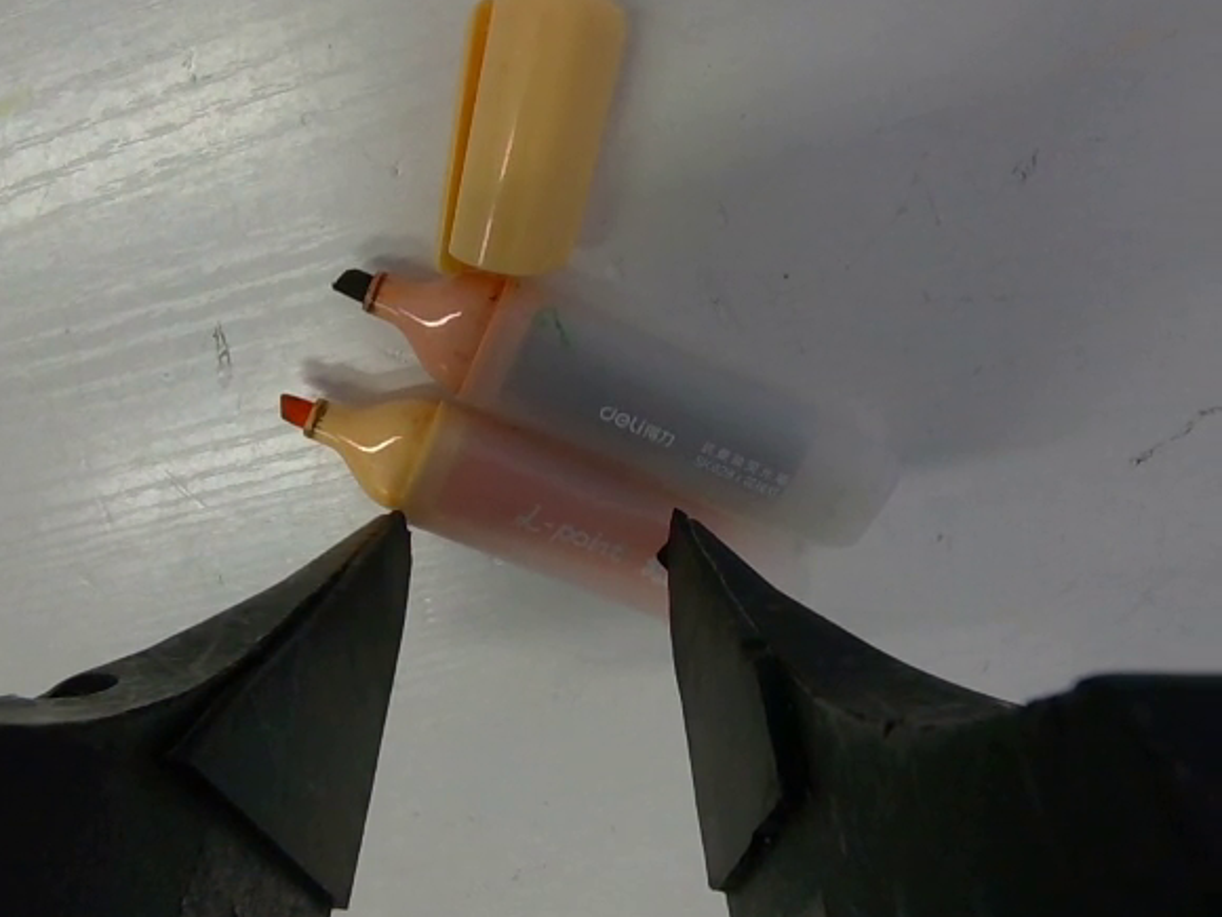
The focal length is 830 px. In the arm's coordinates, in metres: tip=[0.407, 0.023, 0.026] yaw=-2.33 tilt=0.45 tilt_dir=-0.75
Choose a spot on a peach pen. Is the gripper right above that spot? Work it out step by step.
Peach pen: at (521, 353)
Going straight down, the gripper lands at: (535, 536)
Offset right in the picture ≈ -0.002 m
Offset up in the picture ≈ 0.035 m
Picture right, in the arm's axes = (cos(yaw), sin(yaw)) = (cos(-2.33), sin(-2.33)) = (-0.688, -0.725)
Picture up, in the arm's axes = (-sin(yaw), cos(yaw)) = (0.725, -0.688)
Move = offset right × picture right + offset up × picture up = -0.002 × (-0.688, -0.725) + 0.035 × (0.725, -0.688) = (0.027, -0.023) m
Goal = tip + move = (0.407, 0.023) + (0.027, -0.023) = (0.434, 0.000) m
Distance to move = √(0.027² + (-0.023)²) = 0.035 m
Lined up (within 0.02 m)? 0.035 ≥ 0.02, so no
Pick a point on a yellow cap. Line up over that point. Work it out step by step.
Yellow cap: at (544, 43)
Going straight down, the gripper lands at: (535, 536)
Offset right in the picture ≈ 0.003 m
Offset up in the picture ≈ 0.081 m
Picture right, in the arm's axes = (cos(yaw), sin(yaw)) = (cos(-2.33), sin(-2.33)) = (-0.688, -0.725)
Picture up, in the arm's axes = (-sin(yaw), cos(yaw)) = (0.725, -0.688)
Move = offset right × picture right + offset up × picture up = 0.003 × (-0.688, -0.725) + 0.081 × (0.725, -0.688) = (0.057, -0.058) m
Goal = tip + move = (0.407, 0.023) + (0.057, -0.058) = (0.464, -0.035) m
Distance to move = √(0.057² + (-0.058)²) = 0.081 m
Lined up before the move (within 0.02 m)? 0.081 ≥ 0.02, so no
